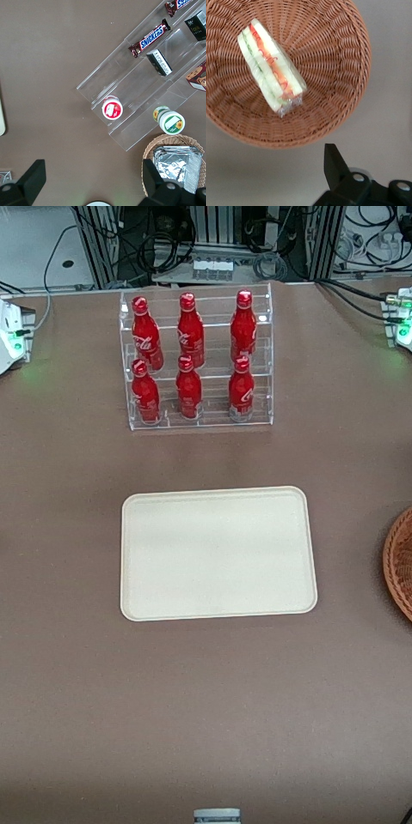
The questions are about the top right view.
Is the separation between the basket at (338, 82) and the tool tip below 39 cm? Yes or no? Yes.
